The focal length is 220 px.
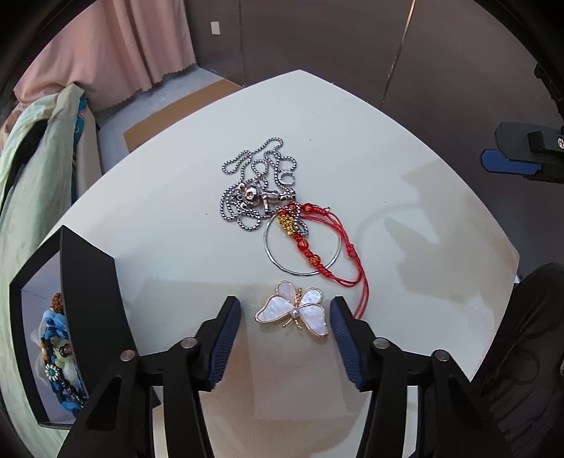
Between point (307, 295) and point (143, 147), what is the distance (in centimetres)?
21.7

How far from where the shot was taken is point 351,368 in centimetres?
7.5

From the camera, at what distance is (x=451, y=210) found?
0.149 meters

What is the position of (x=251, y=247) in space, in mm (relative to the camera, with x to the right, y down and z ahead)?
(-21, 2, 140)

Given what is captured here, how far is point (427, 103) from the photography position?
0.371 metres

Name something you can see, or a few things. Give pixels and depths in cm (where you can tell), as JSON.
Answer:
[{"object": "pearly butterfly brooch", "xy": [293, 314], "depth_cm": 12.1}, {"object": "white table", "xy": [388, 148], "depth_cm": 17.4}, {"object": "black jewelry box", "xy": [71, 310]}, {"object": "silver ball-chain necklace", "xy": [259, 197]}, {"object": "thin silver ring bangle", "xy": [284, 269]}]

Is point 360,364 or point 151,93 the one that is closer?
point 360,364

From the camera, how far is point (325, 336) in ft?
0.388

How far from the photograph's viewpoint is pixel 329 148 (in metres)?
0.172

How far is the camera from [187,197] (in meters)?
0.154

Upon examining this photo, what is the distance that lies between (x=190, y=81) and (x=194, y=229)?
1492mm

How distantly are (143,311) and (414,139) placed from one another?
28.7 centimetres

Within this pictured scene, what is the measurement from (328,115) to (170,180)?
16.4 centimetres

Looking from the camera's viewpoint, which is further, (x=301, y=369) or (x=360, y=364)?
(x=301, y=369)

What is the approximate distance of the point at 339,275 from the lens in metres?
0.133

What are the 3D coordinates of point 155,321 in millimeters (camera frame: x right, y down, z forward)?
(-85, 51, 119)

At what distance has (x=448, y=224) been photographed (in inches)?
5.70

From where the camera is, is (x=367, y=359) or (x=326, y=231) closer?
(x=367, y=359)
